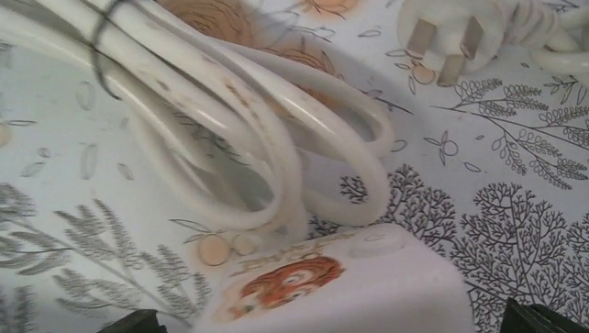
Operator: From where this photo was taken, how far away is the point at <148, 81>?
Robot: It's roughly 11.1 cm from the lens.
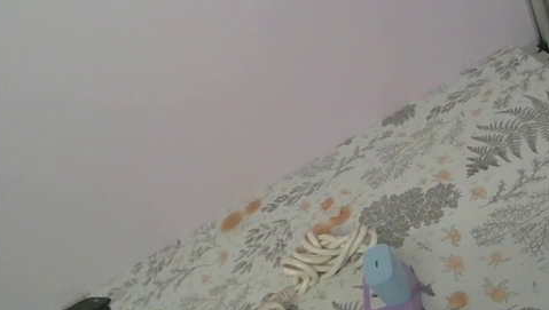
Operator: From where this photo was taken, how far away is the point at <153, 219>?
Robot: It's roughly 79.1 cm from the lens.
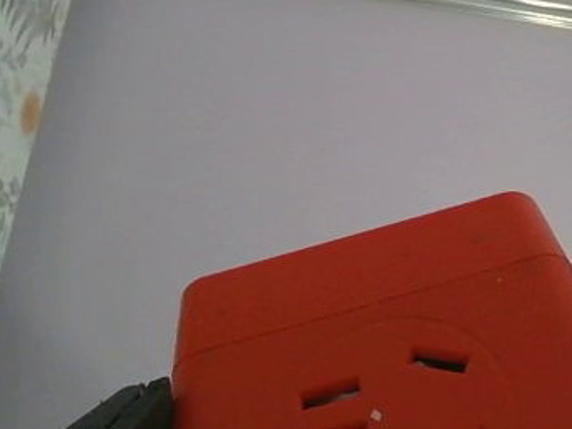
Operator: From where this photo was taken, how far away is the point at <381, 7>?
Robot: It's roughly 89.7 cm from the lens.
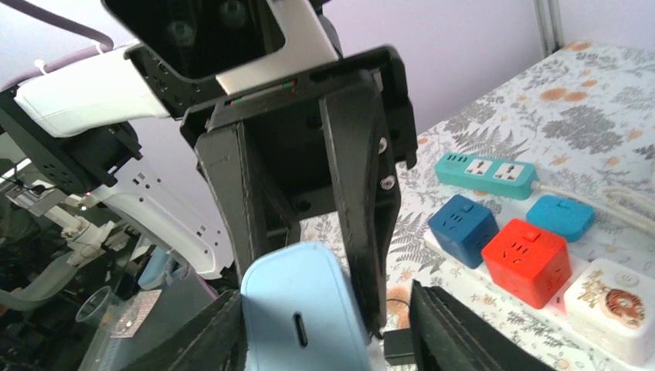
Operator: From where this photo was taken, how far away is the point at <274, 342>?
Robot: It's roughly 7.9 cm from the lens.
